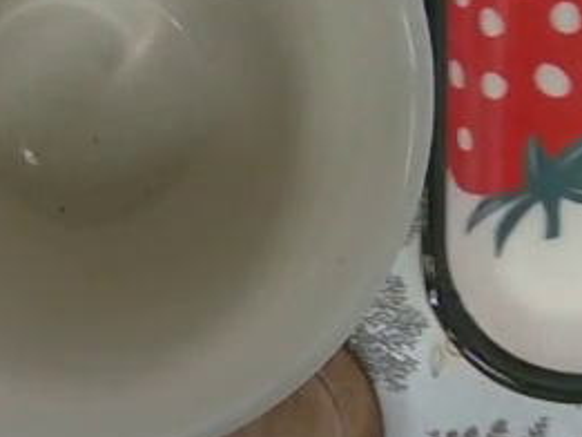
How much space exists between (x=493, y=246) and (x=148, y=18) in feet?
0.571

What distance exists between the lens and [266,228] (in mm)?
127

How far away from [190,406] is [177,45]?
0.051 metres

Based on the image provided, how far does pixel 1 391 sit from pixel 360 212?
0.159 ft

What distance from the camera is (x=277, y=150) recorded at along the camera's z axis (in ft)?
0.425

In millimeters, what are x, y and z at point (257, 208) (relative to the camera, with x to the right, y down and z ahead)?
(-5, -1, 130)

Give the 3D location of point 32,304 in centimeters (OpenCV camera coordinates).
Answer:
(-3.5, 1.1, 12.8)

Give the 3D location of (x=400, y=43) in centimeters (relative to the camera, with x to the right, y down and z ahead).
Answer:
(1.1, -1.8, 10.9)

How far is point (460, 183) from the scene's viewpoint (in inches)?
11.13

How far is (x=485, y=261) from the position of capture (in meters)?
0.288

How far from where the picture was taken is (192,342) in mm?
122

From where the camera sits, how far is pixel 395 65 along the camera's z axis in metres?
0.111

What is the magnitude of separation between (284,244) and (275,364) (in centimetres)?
1.6

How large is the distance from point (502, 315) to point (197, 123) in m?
0.172

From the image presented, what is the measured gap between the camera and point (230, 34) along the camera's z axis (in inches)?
5.21

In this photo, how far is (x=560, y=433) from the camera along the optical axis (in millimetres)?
300

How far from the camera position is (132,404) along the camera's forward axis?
0.116 metres
